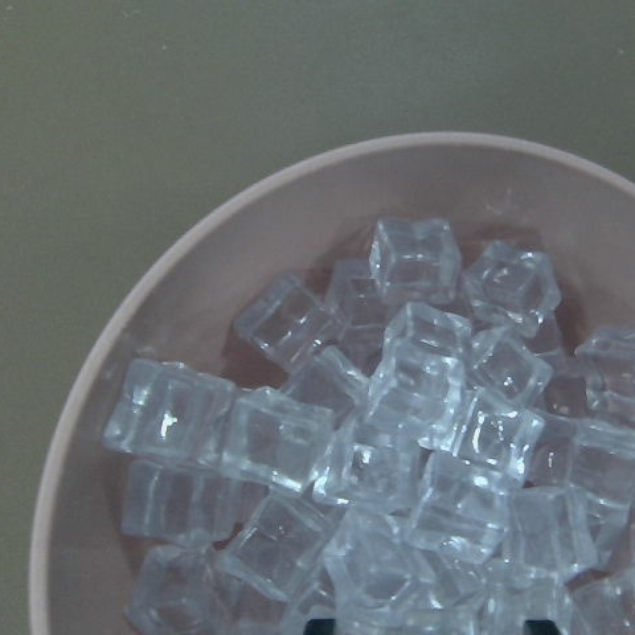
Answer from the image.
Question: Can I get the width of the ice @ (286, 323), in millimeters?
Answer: Just about 24 millimeters.

